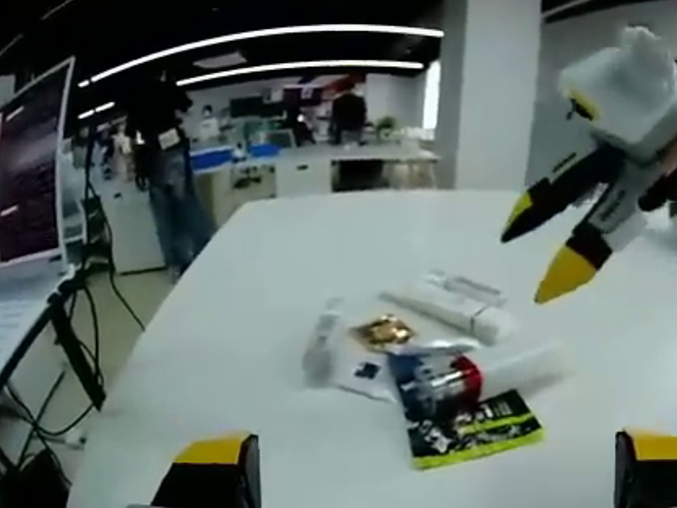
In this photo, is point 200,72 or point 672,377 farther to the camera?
point 200,72

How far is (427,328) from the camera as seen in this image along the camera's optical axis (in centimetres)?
39.9

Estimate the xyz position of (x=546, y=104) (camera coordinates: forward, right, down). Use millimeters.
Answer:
(2825, 2001, -1623)

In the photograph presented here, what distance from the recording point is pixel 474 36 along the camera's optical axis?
2.222m

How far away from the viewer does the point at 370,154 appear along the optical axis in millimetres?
2533

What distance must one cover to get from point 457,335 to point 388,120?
513.2 cm

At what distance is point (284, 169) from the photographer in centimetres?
235.1

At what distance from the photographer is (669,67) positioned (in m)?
0.106

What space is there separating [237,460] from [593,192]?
0.294 metres

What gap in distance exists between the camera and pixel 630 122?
0.457 feet

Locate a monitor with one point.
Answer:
(13,167)

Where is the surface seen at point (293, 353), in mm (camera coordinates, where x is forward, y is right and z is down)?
(378, -55, 109)

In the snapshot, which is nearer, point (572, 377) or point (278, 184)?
point (572, 377)

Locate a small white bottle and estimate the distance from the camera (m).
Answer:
(320, 343), 0.346 m

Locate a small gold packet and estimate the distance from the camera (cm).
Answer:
[383, 331], 40.1 cm

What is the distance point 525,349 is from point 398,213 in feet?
2.103

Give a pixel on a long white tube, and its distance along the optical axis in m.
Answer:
(447, 307), 0.402 m

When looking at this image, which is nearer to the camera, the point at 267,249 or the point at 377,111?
the point at 267,249

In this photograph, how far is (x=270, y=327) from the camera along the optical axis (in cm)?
43.0

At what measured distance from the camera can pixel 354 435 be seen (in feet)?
0.858

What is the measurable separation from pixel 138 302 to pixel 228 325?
209.1cm

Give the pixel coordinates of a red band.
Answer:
(471, 378)
